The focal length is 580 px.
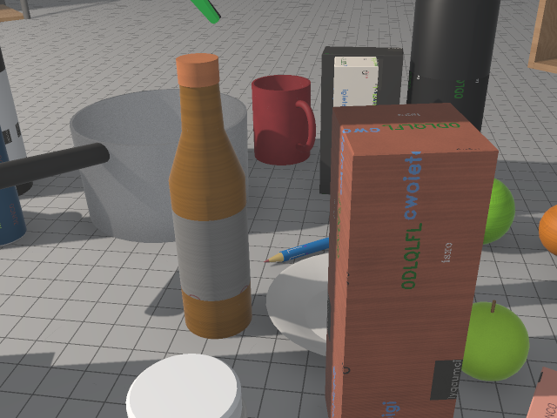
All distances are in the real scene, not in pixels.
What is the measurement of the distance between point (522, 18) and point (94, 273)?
1.624 metres

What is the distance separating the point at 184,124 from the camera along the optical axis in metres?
0.424

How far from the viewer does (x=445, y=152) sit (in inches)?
10.54

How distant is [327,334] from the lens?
1.309ft

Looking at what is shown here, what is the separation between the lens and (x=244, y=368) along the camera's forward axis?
0.462 metres

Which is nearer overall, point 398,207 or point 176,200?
point 398,207

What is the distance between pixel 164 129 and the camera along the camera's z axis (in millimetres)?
776

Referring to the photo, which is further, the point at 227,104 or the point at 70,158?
the point at 227,104

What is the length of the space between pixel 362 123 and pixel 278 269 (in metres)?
0.306

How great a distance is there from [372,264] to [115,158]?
1.228 ft

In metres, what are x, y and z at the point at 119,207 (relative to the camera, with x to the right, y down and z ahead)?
(-0.170, -0.001, 0.622)

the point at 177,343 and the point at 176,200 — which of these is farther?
the point at 177,343

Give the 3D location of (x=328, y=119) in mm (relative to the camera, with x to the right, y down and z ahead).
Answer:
(59, -106, 686)

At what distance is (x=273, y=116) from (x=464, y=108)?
25.7 cm

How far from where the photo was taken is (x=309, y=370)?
45.9 cm

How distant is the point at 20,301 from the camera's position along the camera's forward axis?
1.792 ft

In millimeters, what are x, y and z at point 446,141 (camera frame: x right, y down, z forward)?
(80, -32, 278)

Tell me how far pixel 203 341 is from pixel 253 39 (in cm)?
121.3

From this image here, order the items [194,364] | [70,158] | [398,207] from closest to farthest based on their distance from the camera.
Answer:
[398,207], [194,364], [70,158]

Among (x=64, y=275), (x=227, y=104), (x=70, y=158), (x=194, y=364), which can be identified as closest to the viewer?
(x=194, y=364)

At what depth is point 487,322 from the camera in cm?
42.4

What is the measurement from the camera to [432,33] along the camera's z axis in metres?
0.610

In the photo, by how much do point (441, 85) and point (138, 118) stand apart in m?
0.382
